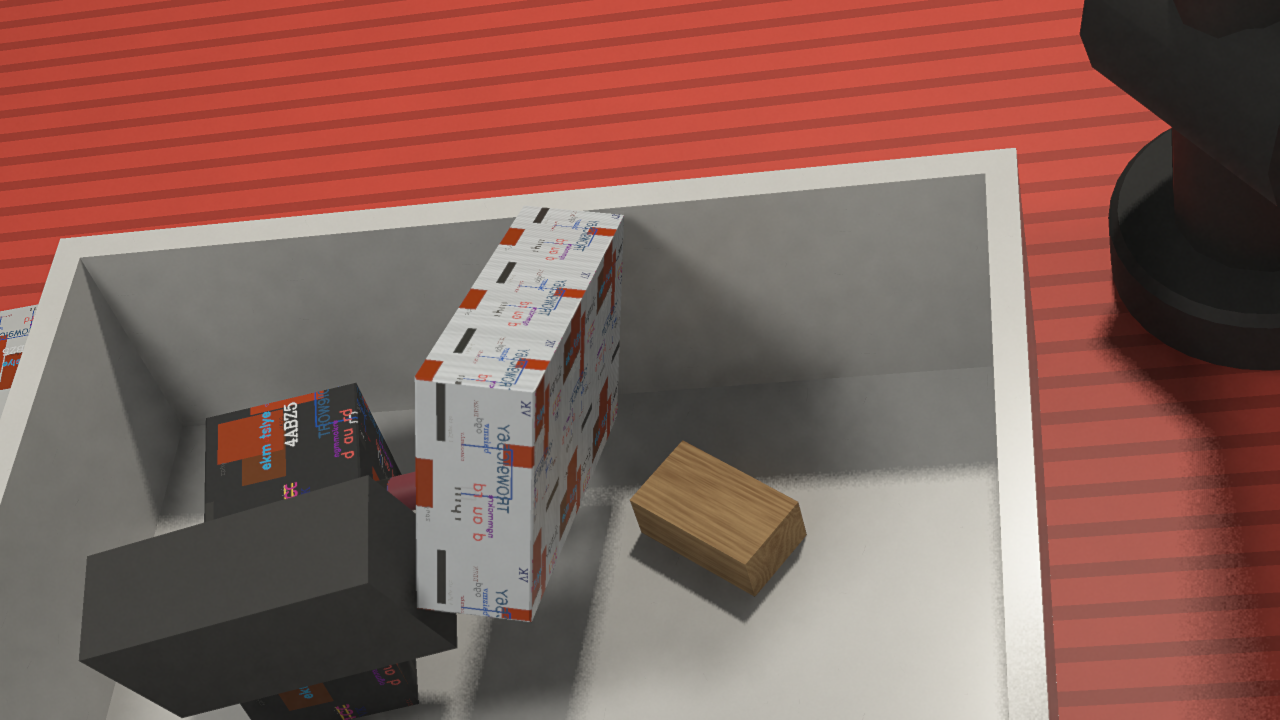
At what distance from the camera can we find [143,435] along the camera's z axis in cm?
92.7

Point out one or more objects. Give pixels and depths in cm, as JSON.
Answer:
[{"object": "box", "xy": [517, 413], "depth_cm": 68.8}]

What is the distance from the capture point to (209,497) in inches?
33.20

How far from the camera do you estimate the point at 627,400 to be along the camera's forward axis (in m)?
0.923

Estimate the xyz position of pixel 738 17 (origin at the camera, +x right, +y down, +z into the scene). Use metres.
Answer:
(0.050, -0.175, 1.073)

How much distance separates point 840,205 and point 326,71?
391mm

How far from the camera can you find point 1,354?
98.5cm

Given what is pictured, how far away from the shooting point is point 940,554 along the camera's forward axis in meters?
0.838

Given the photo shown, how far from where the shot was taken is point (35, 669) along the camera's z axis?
0.818 metres

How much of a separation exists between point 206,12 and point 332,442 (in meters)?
0.409

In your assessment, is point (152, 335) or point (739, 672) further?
point (152, 335)

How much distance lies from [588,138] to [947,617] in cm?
33.7

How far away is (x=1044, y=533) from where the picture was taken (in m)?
0.784

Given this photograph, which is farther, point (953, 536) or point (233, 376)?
point (233, 376)

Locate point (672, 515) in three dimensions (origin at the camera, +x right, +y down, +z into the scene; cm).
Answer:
(1.3, 6.3, 84.9)

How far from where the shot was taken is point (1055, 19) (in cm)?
102.3

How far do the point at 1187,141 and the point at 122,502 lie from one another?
0.468m

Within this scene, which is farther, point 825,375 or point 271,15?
point 271,15
